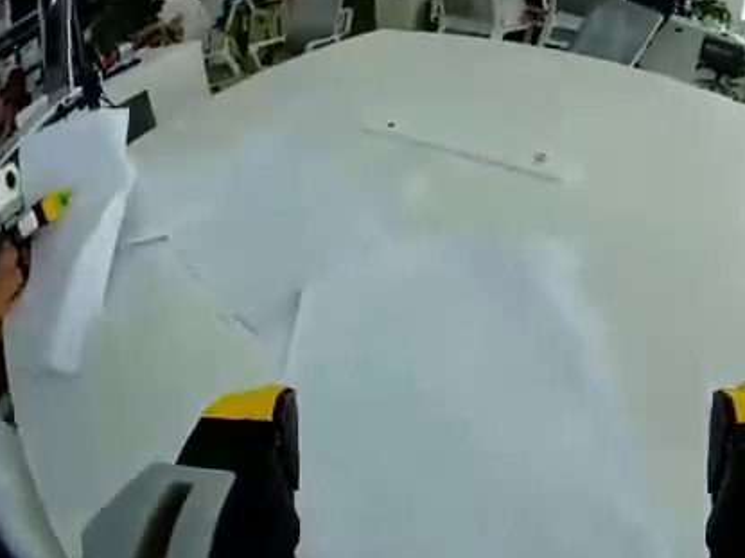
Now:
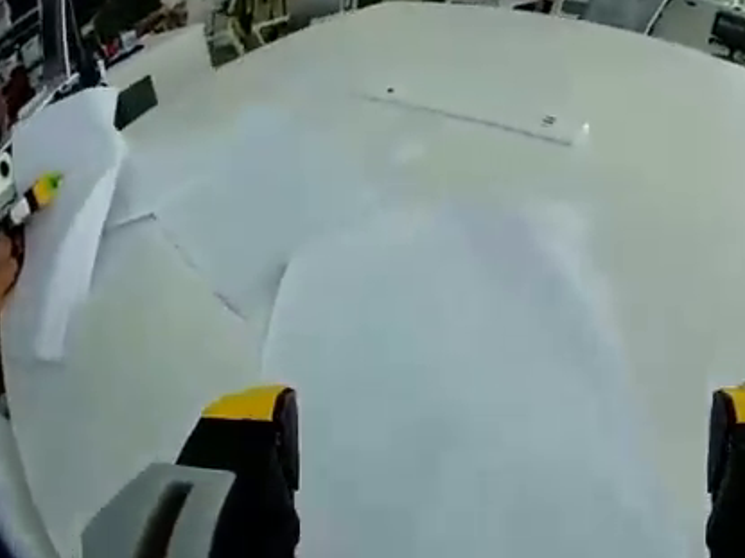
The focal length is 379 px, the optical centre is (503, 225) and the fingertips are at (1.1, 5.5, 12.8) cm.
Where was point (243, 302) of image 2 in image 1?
[260, 323]
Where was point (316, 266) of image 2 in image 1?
[324, 295]
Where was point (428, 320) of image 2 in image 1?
[431, 347]
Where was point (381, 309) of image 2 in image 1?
[388, 336]
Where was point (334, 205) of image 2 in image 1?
[341, 236]
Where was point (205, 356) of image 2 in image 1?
[223, 375]
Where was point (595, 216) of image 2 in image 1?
[584, 251]
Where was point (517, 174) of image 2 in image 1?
[512, 210]
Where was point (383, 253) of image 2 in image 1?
[388, 284]
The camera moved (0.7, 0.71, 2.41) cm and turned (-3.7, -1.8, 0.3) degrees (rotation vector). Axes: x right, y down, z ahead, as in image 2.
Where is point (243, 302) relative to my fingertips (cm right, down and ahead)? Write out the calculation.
Same point in image 1: (260, 323)
Lens distortion: too large to triangulate
Estimated depth ≈ 20.1 cm
Right of the camera ≈ -17.0 cm
Down from the camera ≈ 5.0 cm
From the fingertips = (right, down, depth) − fingertips = (-17.0, 5.0, 20.1) − (1.1, 5.5, 12.8) = (-18.1, -0.5, 7.3) cm
Would closing now pinch that exact spot? no
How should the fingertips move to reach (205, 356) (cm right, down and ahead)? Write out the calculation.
Same point in image 1: (223, 375)
Lens distortion: too large to triangulate
Estimated depth ≈ 16.9 cm
Right of the camera ≈ -18.4 cm
Down from the camera ≈ 8.1 cm
From the fingertips = (right, down, depth) − fingertips = (-18.4, 8.1, 16.9) − (1.1, 5.5, 12.8) = (-19.5, 2.6, 4.1) cm
Would closing now pinch that exact spot? no
